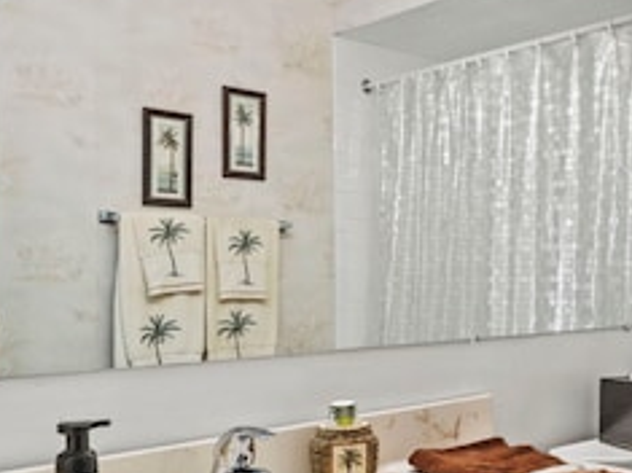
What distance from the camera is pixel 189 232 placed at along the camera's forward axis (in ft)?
4.08

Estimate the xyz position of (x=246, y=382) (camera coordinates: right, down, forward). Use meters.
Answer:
(-0.10, 0.22, 1.27)

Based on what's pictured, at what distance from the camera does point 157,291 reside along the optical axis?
3.97ft

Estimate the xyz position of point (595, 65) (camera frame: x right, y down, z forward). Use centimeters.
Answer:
(64, -40, 186)

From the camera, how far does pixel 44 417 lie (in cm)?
112

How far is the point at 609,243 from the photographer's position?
1815mm

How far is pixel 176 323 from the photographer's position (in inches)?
48.1

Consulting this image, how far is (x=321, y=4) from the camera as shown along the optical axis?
1.40 m

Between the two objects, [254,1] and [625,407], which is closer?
[254,1]

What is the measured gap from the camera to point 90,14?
121cm

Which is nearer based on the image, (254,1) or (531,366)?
(254,1)

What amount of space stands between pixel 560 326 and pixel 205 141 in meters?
0.85

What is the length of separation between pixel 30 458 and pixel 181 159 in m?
0.43

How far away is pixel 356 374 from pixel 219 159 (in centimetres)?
40

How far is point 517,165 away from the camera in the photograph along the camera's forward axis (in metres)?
1.72

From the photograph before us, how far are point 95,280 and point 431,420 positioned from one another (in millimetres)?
583

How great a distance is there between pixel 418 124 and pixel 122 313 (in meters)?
0.62

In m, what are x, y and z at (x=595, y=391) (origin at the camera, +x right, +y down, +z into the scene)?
(0.62, 0.34, 1.73)

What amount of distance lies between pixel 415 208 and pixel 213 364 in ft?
1.55

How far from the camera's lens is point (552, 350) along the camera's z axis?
167 centimetres
